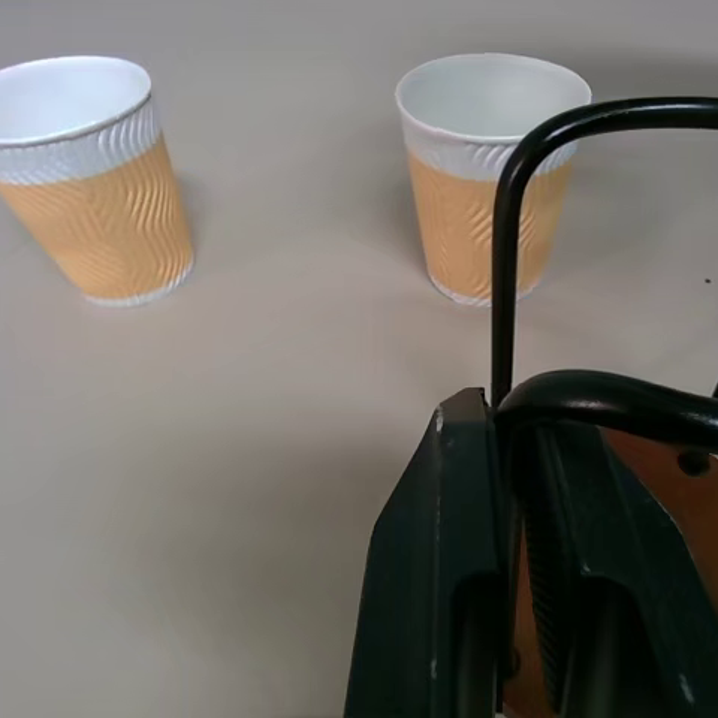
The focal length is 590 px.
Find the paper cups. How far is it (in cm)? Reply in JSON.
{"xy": [86, 180], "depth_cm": 21.8}
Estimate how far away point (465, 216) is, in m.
0.230
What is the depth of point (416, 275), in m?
0.277
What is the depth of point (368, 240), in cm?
29.5
